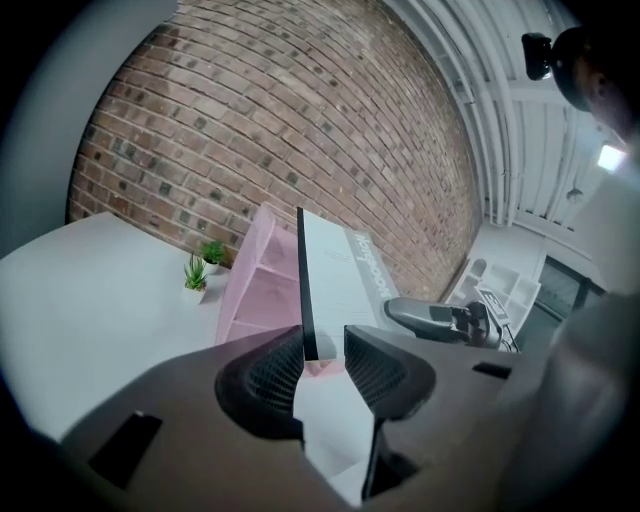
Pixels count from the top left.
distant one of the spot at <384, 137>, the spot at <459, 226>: The spot at <459, 226>.
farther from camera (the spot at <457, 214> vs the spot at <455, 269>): The spot at <455, 269>.
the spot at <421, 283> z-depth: 49 inches.
